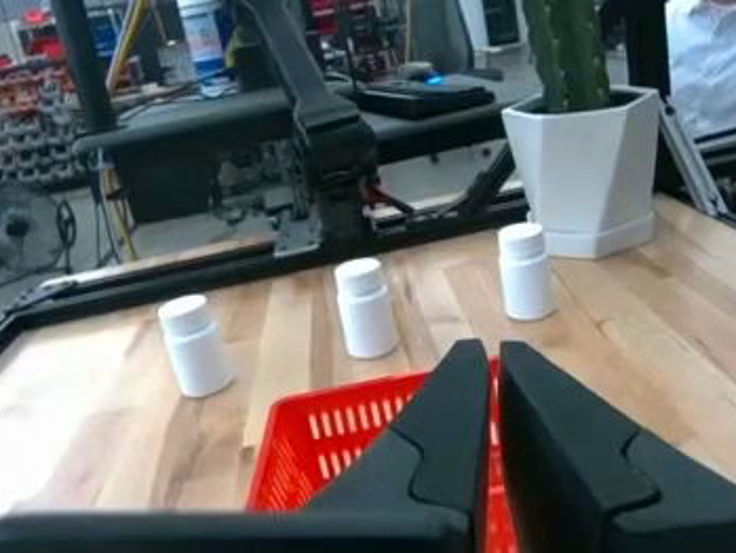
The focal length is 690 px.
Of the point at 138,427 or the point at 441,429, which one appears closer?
the point at 441,429

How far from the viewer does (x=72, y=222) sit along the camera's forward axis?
360.0cm

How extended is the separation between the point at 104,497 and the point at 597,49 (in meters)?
0.528

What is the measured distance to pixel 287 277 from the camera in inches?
28.37

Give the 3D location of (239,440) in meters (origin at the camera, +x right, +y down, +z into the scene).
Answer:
(-0.085, 0.109, 0.472)

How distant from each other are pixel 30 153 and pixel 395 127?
315.7 cm

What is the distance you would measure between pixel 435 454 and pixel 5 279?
388.5 centimetres

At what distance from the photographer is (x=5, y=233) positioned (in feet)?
11.413

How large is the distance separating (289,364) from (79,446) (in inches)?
6.24

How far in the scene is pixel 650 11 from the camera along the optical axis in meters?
0.718

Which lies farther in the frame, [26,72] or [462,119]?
[26,72]

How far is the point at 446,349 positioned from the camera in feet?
1.700

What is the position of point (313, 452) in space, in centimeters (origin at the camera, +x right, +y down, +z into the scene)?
(-2.7, 9.0, 35.7)

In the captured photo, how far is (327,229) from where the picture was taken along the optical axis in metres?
0.760

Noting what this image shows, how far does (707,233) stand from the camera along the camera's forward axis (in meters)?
0.590

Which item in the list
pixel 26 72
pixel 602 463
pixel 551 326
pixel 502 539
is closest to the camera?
pixel 602 463

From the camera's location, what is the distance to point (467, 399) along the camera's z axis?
8.2 cm

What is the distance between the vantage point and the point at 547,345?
49.0 centimetres

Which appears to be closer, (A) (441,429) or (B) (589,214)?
(A) (441,429)

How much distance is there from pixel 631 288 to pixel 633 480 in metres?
0.506

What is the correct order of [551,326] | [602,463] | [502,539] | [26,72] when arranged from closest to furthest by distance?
[602,463] → [502,539] → [551,326] → [26,72]

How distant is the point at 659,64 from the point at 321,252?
1.430ft

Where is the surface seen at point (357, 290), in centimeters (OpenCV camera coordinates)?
(-0.7, 1.0, 52.0)
